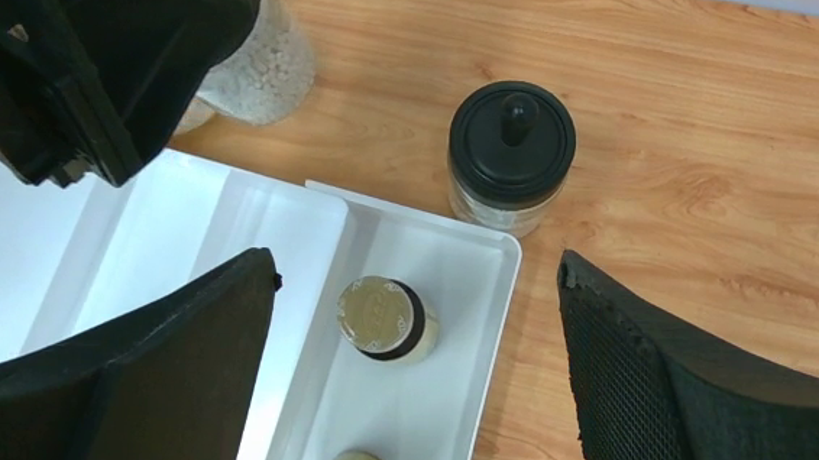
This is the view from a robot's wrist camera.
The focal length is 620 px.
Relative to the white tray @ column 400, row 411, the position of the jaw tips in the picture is higher.
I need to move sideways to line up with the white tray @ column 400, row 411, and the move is 15 mm to the left.
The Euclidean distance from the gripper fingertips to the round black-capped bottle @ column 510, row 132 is 146 mm.
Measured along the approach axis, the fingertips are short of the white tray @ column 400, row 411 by 55 mm.
